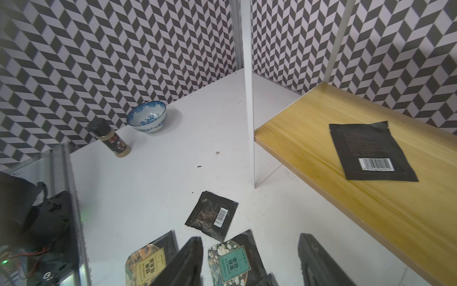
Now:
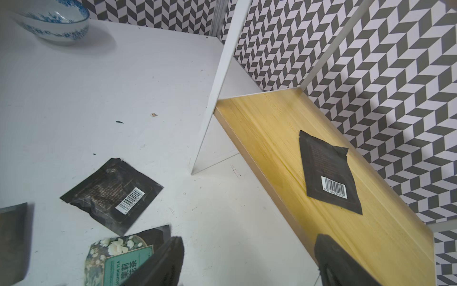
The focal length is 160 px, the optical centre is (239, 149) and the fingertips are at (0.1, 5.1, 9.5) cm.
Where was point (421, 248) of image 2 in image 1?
out of view
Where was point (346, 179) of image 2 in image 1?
[390, 152]
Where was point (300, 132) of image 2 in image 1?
[330, 126]
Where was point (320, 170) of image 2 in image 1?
[357, 152]
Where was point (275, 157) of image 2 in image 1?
[309, 157]
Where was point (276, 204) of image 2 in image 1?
[320, 194]
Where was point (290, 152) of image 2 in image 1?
[323, 147]
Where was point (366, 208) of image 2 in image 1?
[423, 173]
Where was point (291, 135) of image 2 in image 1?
[322, 131]
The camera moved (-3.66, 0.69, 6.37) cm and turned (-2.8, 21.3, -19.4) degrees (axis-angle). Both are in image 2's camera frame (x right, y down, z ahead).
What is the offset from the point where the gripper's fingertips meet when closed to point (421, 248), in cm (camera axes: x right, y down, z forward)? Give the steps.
In image 1: out of view, so can't triangulate
Depth by eye ≈ 19.5 cm
Right of the camera ≈ 22.3 cm
Down from the camera ≈ 11.3 cm
From the fingertips = (right, down, depth) - fingertips = (22.3, 11.3, 19.5) - (0.1, 5.1, 9.5) = (22.2, 6.2, 10.0) cm
Between the fingers? no
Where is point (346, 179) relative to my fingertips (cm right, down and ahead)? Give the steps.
In image 1: (390, 152)
Lens distortion: small
Corrected for the turn = (390, 152) rotated by (2.8, -21.3, 19.4) degrees = (298, 175)
Shift in x = 298 - 346 = -48 px
Pixels from centre = 298 - 239 = 59 px
Depth = (focal length · move right - pixels from centre · move ahead) / shift = (160 · (-3.66) - 59 · 6.37) / (-48) = (-585.6 - 375.83) / (-48) = -961.43 / (-48) = 20.0 cm
Right of the camera ≈ 13.2 cm
Down from the camera ≈ 3.5 cm
From the fingertips = (right, down, depth) - fingertips = (13.2, 3.5, 20.0) - (0.1, 5.1, 9.5) = (13.1, -1.6, 10.5) cm
Between the fingers? no
